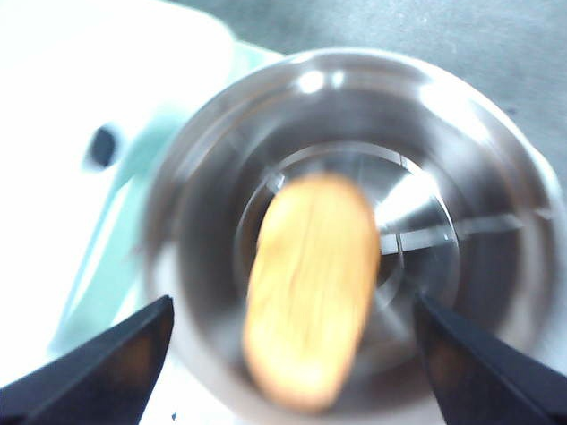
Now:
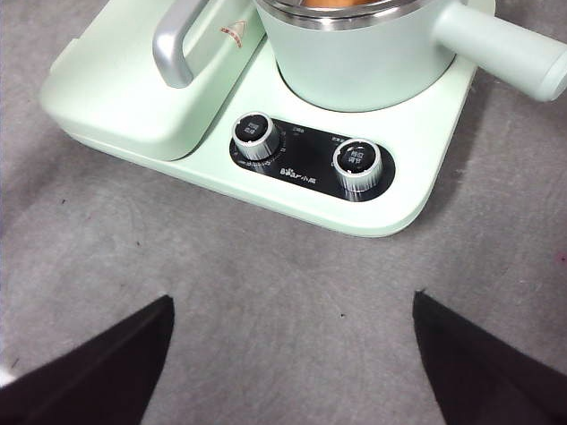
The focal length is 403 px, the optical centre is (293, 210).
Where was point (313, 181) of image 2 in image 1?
out of view
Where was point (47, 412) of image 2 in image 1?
on the gripper
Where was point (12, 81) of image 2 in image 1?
out of view
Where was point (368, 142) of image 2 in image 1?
out of view
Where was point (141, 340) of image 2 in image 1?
on the gripper
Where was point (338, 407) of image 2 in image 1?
out of view
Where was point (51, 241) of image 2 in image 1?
out of view
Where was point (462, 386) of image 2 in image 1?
on the gripper
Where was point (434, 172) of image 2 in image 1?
out of view
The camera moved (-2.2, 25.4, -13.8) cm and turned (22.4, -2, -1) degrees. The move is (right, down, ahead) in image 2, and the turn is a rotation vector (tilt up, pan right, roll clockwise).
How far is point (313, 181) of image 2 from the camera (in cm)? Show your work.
Match in image 1: out of view, so can't triangulate
Estimated depth ≈ 29.9 cm
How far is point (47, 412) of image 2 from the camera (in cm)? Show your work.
Match in image 1: it moves with the camera, so can't triangulate
Estimated depth ≈ 6.9 cm
